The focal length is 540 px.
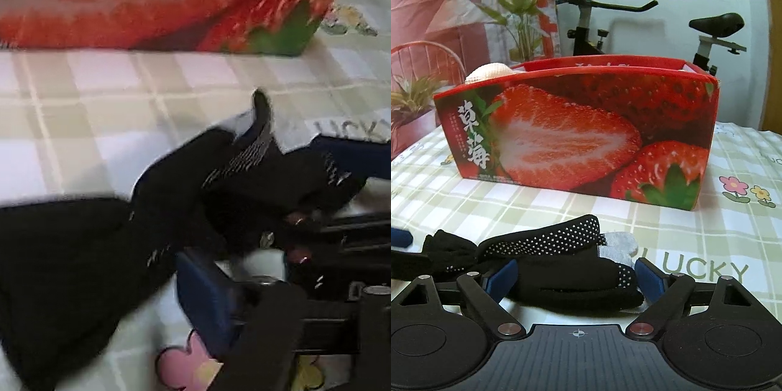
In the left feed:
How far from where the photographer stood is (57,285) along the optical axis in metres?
0.180

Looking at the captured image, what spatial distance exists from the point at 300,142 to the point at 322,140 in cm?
3.7

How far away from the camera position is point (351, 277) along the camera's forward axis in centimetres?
16.6

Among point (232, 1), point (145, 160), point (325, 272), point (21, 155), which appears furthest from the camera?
point (232, 1)

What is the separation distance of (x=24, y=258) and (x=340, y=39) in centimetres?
31.2

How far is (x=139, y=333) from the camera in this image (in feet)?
0.661

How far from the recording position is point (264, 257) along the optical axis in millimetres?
244

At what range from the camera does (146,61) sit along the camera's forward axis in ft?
0.961

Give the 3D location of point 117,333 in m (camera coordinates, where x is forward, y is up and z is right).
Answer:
(0.197, -0.052, -0.028)

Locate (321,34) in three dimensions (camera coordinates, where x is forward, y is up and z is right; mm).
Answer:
(389, 117, 99)

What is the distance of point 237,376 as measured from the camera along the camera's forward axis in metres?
0.077

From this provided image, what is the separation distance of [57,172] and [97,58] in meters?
0.082

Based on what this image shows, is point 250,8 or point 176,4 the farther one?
point 250,8

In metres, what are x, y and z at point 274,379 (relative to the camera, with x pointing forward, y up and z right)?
(0.076, -0.027, 0.013)

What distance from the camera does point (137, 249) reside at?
193mm

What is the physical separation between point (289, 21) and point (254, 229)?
15.9 centimetres

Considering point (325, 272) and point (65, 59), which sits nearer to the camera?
point (325, 272)

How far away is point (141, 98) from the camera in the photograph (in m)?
0.275

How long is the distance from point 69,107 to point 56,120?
0.038 feet

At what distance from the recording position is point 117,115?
262mm

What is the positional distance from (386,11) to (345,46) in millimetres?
117

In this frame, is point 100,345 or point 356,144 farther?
point 356,144

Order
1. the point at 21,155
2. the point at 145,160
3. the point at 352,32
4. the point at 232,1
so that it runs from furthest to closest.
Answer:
the point at 352,32, the point at 232,1, the point at 145,160, the point at 21,155
